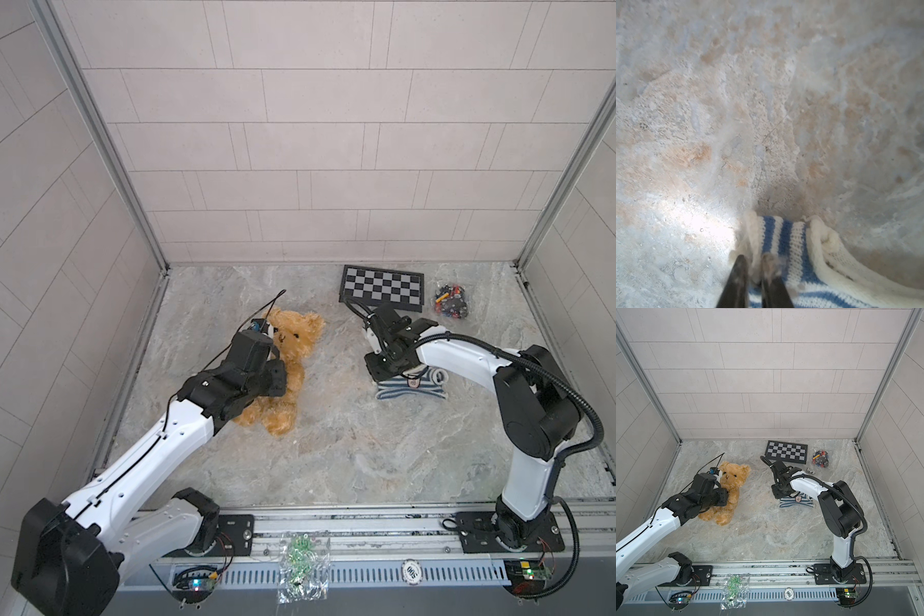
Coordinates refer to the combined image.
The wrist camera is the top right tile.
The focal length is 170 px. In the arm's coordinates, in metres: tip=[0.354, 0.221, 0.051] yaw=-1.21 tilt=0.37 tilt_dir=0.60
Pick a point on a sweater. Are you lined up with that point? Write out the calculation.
Sweater: pixel (788, 240)
Going straight down, the gripper lands at: (749, 255)
Gap right in the image ≈ 0.024 m
Gap up in the image ≈ 0.006 m
Image right, in the arm's axes = (cos(yaw), sin(yaw)) = (cos(-1.21), sin(-1.21)) = (0.353, -0.936)
Image up, in the arm's axes = (-sin(yaw), cos(yaw)) = (0.936, 0.353)
Move = gap right · image right + gap up · image up = 0.024 · (0.353, -0.936) + 0.006 · (0.936, 0.353) = (0.014, -0.020) m
New position = tip + move = (0.354, 0.221) + (0.014, -0.020) = (0.368, 0.201) m
Length of the move = √(0.014² + (-0.020)²) = 0.024 m
Lined up (within 0.02 m)? 0.024 ≥ 0.02, so no
